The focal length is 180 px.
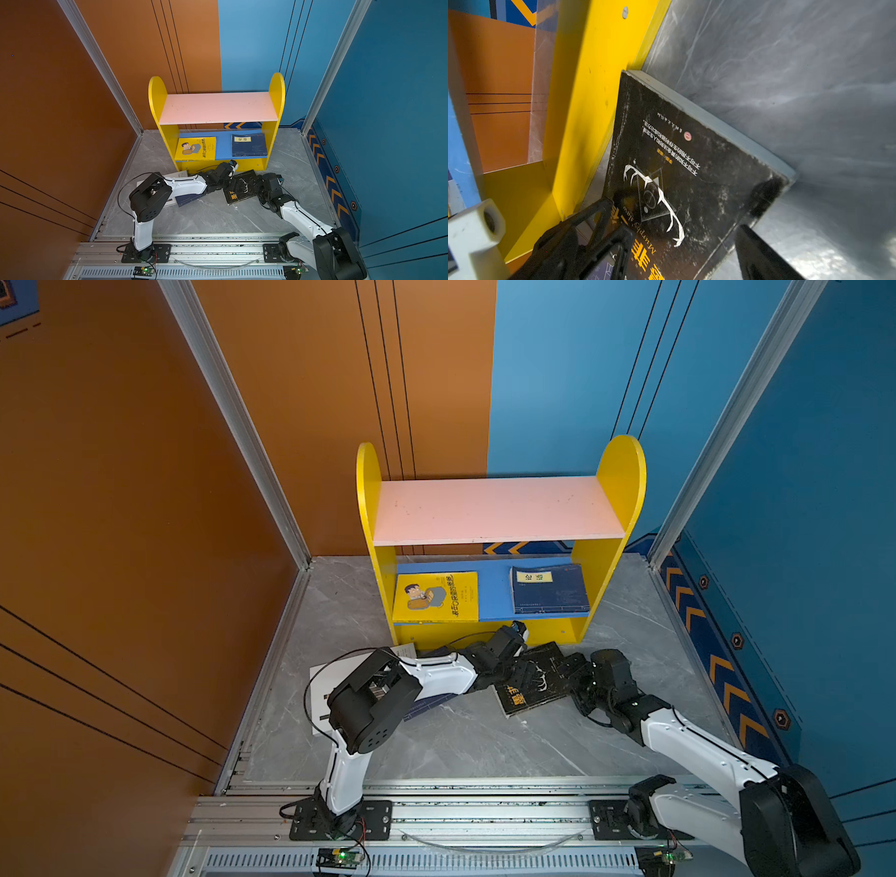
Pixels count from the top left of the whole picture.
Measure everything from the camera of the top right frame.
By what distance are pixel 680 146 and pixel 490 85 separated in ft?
1.952

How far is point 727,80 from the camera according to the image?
0.121 meters

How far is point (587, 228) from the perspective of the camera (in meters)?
0.323

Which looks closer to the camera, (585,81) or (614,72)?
(614,72)

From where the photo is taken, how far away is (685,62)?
0.139 m

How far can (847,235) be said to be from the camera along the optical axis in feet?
0.320

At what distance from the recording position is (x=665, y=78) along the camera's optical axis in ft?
0.507

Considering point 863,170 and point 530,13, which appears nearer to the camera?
point 863,170

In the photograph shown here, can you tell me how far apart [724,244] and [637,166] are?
0.093m

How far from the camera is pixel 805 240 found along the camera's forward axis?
0.109 meters

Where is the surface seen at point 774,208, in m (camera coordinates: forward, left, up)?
(0.117, -0.062, -0.039)

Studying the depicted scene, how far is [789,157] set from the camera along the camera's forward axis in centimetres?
10.7

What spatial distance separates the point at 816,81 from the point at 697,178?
83mm

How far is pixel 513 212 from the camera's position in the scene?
0.371 m

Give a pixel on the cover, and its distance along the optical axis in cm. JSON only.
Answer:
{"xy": [695, 170], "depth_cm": 12.8}

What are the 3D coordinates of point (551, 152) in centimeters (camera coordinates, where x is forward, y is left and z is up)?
(38.8, 28.1, -2.7)

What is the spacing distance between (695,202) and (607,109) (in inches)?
5.47

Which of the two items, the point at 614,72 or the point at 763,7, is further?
the point at 614,72
